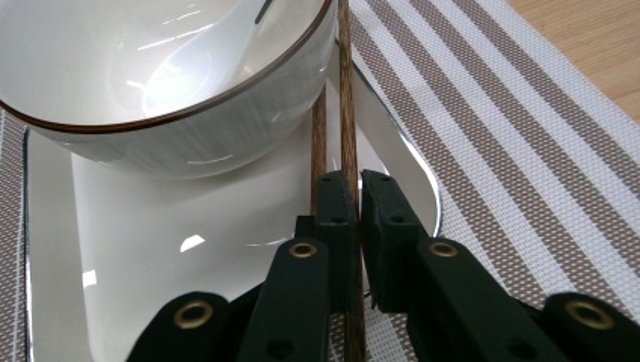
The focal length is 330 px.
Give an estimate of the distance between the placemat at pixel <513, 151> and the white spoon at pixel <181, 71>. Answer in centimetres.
15.4 cm
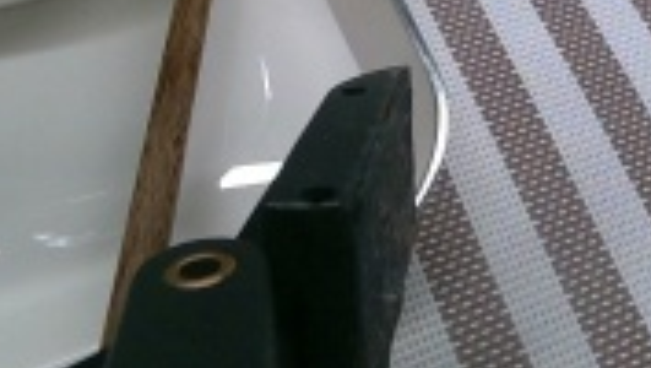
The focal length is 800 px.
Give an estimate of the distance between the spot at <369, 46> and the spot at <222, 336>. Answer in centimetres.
10.0 cm
